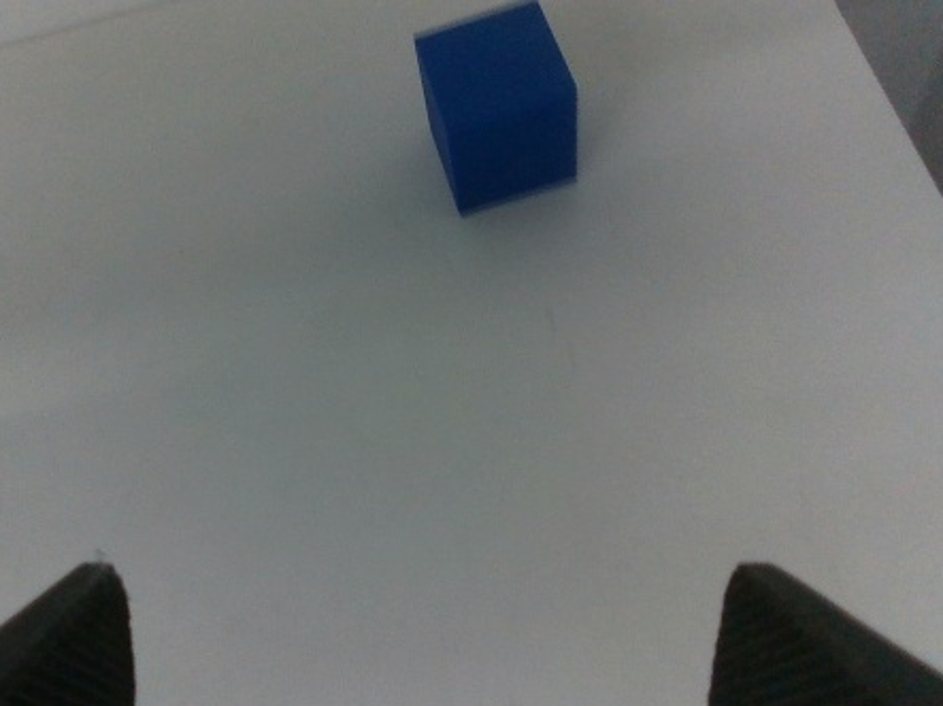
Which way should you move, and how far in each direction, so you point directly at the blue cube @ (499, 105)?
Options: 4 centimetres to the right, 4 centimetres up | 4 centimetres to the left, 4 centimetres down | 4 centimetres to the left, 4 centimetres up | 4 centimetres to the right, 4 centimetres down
4 centimetres to the right, 4 centimetres up
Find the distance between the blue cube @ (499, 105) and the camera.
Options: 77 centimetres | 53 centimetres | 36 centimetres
36 centimetres
